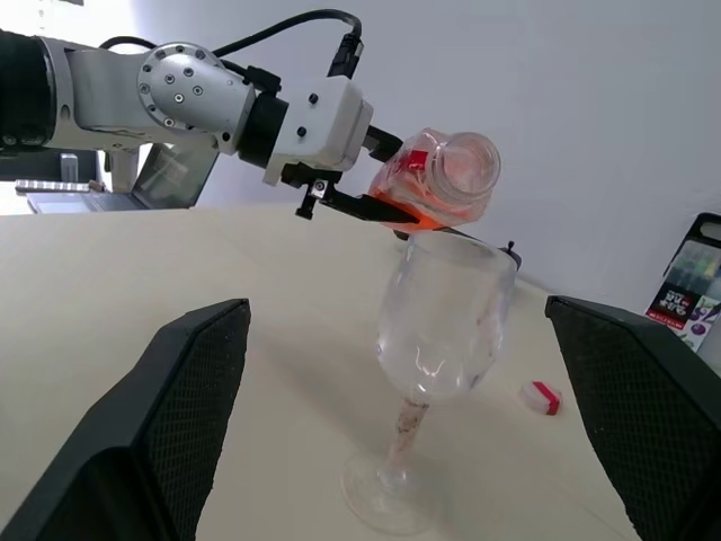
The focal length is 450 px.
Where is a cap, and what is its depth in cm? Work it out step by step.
Position in the image: (541, 396)
Edges: (522, 388), (560, 407)
Span in the image = √((560 − 522)² + (407 − 388)²) = 42 px
Actual span ≈ 3.8 cm
Distance = focal length × actual span / span in the image = 450 × 3.8 / 42 = 40.7 cm
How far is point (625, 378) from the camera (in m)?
0.075
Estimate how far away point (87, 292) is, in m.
0.447
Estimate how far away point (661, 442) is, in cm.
6.6
